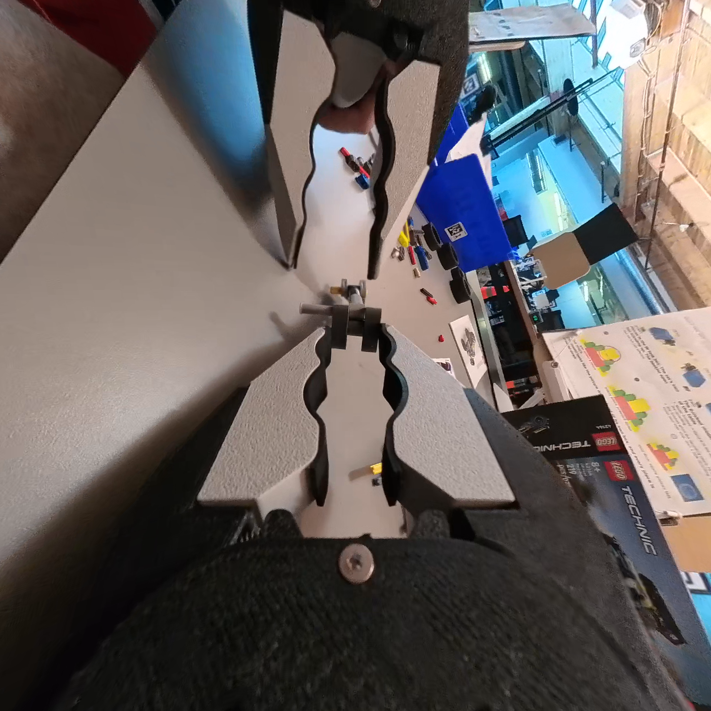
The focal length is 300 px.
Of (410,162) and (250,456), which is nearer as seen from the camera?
(250,456)

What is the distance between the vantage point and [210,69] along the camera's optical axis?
167mm

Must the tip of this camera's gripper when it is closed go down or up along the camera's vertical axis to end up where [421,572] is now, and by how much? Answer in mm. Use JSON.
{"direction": "down", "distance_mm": 50}

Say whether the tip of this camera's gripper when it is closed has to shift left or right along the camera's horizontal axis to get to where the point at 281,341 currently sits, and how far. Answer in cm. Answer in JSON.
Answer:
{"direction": "left", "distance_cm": 3.7}

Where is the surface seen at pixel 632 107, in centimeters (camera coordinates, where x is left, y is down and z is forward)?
(-421.7, -378.3, 454.4)

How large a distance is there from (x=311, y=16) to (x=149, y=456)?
0.598 feet

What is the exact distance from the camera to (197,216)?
13.1cm

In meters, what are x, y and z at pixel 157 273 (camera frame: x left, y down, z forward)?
(0.072, -0.030, 0.109)

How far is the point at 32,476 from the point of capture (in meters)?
0.07

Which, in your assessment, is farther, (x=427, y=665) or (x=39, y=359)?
(x=39, y=359)

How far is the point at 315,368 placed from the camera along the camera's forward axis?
0.334 ft

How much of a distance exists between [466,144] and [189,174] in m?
0.63

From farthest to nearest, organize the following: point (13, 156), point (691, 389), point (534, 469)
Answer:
point (691, 389), point (13, 156), point (534, 469)

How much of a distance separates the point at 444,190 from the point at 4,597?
1.796ft

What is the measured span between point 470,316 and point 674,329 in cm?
31.0

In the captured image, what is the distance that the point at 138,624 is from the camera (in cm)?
4.3

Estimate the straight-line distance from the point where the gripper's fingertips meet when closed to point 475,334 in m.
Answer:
0.49

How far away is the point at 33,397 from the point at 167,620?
0.222ft

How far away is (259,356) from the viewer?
13.6 cm

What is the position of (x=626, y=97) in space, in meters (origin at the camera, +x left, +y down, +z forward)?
(-4.088, -3.887, 4.496)

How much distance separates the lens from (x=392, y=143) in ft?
0.49

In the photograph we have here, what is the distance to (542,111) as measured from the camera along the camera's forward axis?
111.48 inches

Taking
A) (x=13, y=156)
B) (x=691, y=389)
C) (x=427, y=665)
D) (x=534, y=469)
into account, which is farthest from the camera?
(x=691, y=389)

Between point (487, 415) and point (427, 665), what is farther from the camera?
point (487, 415)

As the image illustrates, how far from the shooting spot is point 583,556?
54mm

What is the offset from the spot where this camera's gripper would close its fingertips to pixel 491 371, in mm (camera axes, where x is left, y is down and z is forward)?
(-269, 46, 438)
